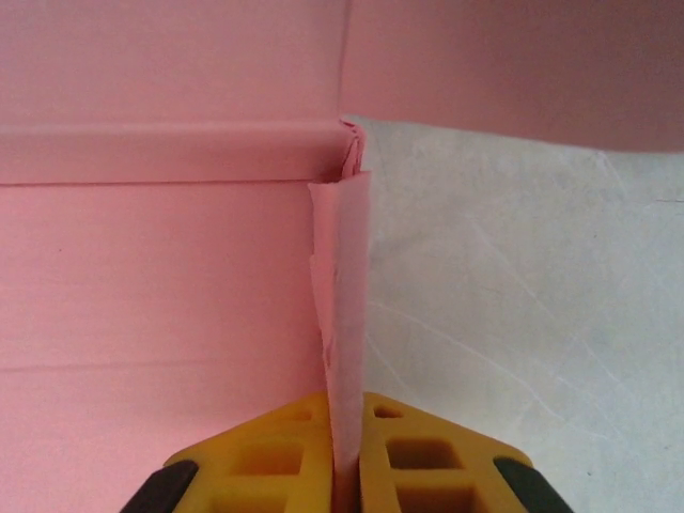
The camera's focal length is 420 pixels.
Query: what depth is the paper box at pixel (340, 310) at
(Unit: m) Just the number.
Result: 0.079
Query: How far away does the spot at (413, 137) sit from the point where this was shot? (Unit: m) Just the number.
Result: 0.096
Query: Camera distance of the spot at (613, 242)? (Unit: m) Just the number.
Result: 0.104
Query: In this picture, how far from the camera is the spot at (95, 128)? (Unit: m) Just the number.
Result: 0.093
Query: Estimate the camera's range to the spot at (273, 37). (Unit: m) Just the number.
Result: 0.092
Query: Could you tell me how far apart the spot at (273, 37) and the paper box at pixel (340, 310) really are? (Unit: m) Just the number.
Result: 0.062
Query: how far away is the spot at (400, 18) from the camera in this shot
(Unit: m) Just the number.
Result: 0.093
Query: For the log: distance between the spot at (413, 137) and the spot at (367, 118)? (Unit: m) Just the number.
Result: 0.011
